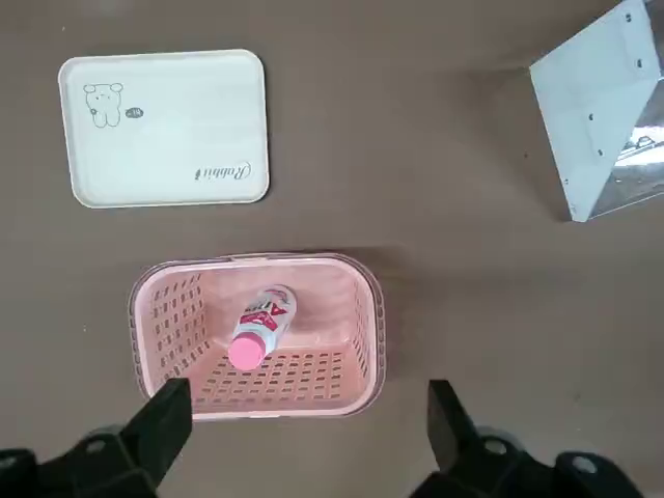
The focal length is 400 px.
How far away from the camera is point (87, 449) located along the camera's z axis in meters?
0.095

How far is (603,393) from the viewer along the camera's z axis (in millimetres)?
644

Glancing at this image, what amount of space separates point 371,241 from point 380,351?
0.204m

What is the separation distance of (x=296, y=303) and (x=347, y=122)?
0.931 feet

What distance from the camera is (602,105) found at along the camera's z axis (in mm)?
459

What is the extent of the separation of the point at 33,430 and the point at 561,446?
89.0 cm

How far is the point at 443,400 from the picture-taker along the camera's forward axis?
0.120 metres

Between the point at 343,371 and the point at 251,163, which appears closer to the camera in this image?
the point at 343,371

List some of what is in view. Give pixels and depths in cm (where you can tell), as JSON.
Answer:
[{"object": "cream tray", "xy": [162, 125], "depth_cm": 60.4}, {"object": "pink basket", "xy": [358, 311]}, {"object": "bottle", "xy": [259, 327], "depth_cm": 46.5}]

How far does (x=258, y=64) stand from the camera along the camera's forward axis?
0.586 m

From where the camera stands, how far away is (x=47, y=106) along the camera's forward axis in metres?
0.608

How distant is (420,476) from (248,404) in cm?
35.4

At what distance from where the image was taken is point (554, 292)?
0.624 meters

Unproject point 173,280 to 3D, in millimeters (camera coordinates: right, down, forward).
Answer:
(-209, 34, 524)

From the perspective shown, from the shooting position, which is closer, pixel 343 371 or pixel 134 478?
pixel 134 478

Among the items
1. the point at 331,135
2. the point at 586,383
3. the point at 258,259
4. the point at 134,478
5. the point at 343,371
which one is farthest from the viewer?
the point at 586,383

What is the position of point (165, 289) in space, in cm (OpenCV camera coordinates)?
(-21.4, 4.5, 51.2)

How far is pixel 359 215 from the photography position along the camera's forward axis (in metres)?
0.617
